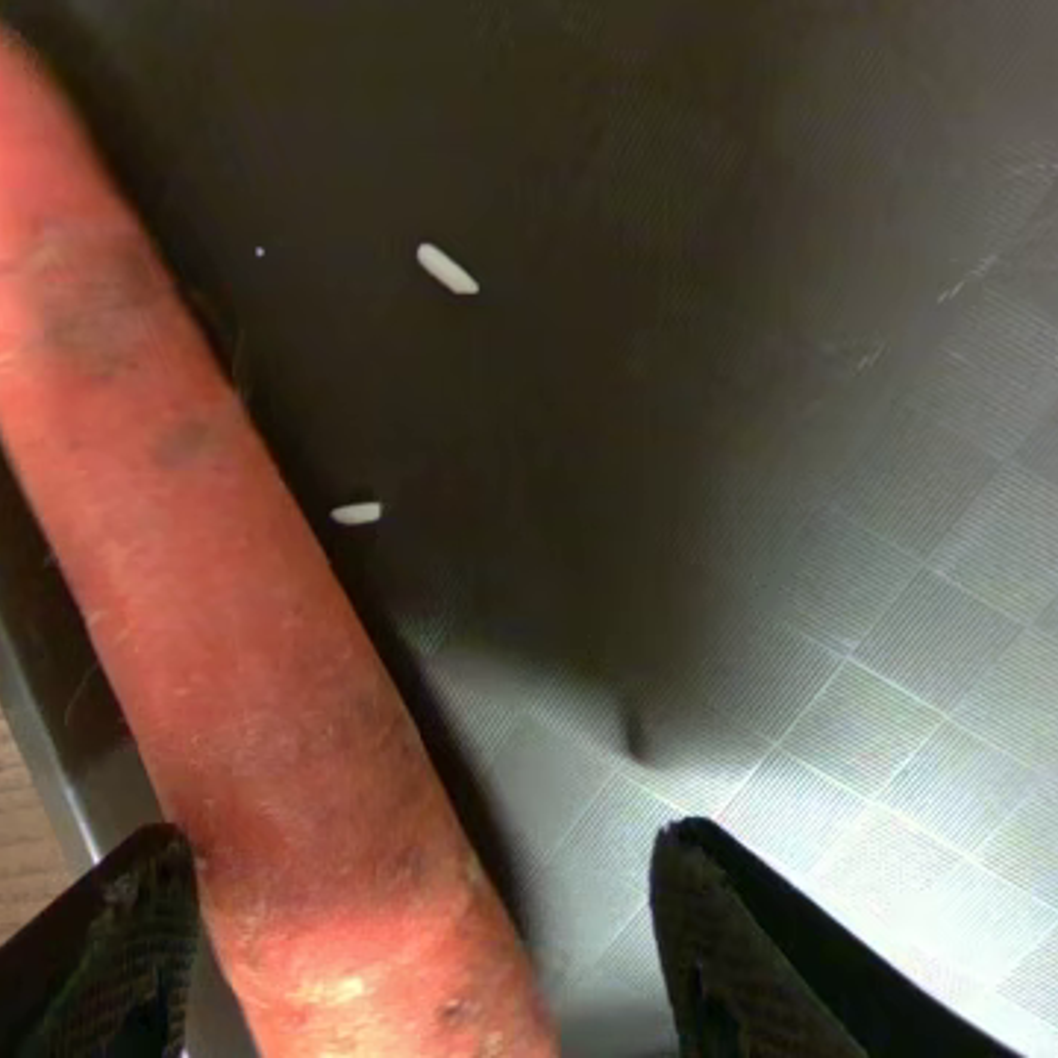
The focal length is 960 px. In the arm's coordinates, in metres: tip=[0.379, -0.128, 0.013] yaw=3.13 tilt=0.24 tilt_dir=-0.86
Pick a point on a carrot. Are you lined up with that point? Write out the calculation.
Carrot: at (371, 956)
Spot straight below the gripper: (418, 866)
Gap right in the picture ≈ -0.003 m
Gap up in the picture ≈ -0.006 m
Picture right, in the arm's axes = (cos(yaw), sin(yaw)) = (cos(3.13), sin(3.13)) = (-1.000, 0.012)
Picture up, in the arm's axes = (-sin(yaw), cos(yaw)) = (-0.012, -1.000)
Move = gap right × picture right + gap up × picture up = -0.003 × (-1.000, 0.012) + (-0.006) × (-0.012, -1.000) = (0.003, 0.006) m
Target = tip + move = (0.379, -0.128) + (0.003, 0.006) = (0.382, -0.122) m
Length of the move = √(0.003² + 0.006²) = 0.007 m
Lined up (within 0.02 m)? 0.007 < 0.02, so yes
